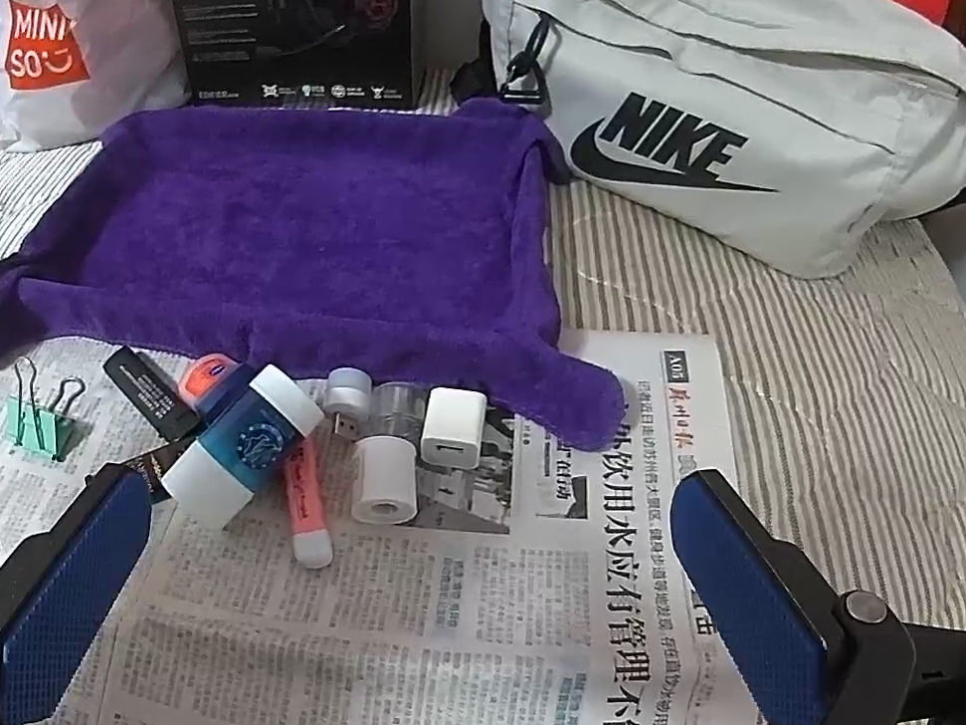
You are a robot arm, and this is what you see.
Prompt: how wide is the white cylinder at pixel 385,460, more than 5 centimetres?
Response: No

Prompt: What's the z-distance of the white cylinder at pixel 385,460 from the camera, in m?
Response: 0.259 metres

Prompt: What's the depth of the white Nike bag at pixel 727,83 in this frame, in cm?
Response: 32.8 centimetres

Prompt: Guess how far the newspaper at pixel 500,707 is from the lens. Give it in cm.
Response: 19.9 centimetres

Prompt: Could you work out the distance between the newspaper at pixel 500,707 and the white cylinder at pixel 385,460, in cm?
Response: 11.7 centimetres

